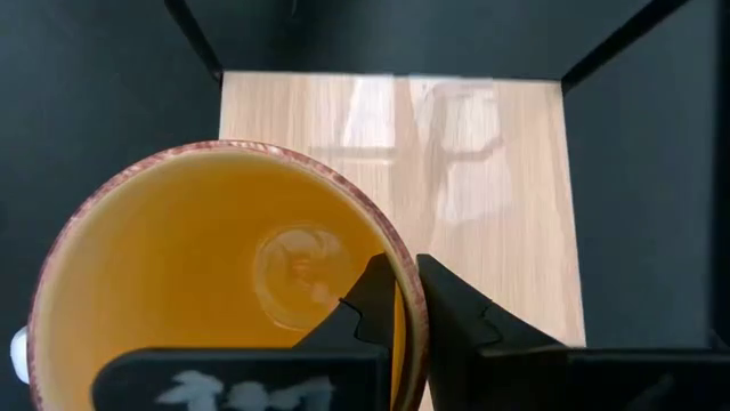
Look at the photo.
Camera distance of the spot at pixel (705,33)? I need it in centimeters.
30.0
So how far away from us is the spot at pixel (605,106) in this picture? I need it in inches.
11.1
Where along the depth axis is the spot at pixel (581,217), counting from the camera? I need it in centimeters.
26.3
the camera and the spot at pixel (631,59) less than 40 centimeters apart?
Yes.
